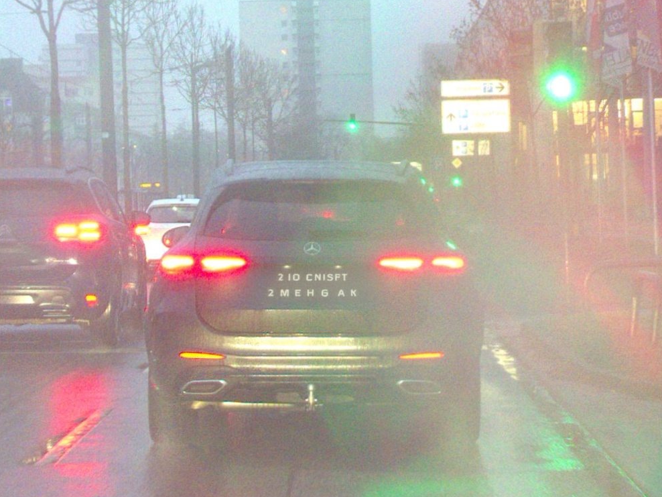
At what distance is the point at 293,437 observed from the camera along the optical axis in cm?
1181

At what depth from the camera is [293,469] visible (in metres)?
11.8

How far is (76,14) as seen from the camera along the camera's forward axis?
46.6 meters

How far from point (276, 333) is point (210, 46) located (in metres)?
1.51

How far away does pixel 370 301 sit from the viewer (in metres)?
11.9

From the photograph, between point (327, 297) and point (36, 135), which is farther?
point (36, 135)

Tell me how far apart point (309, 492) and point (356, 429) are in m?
0.40

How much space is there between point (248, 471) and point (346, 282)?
109cm

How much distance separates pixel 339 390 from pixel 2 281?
8.68m

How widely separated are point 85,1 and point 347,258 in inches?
1390

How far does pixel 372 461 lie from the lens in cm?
1182

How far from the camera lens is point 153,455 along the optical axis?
1202cm

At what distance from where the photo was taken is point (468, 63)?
6665 cm

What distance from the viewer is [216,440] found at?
11.9 m

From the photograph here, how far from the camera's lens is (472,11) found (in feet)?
218

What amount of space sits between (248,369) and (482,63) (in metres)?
55.3

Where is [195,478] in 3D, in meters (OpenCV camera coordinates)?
(-0.69, 1.16, 11.76)

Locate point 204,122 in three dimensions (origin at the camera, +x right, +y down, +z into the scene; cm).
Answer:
(-66, -65, 1191)

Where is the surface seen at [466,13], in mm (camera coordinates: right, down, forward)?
(3936, -6774, 66516)

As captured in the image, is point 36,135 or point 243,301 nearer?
point 243,301
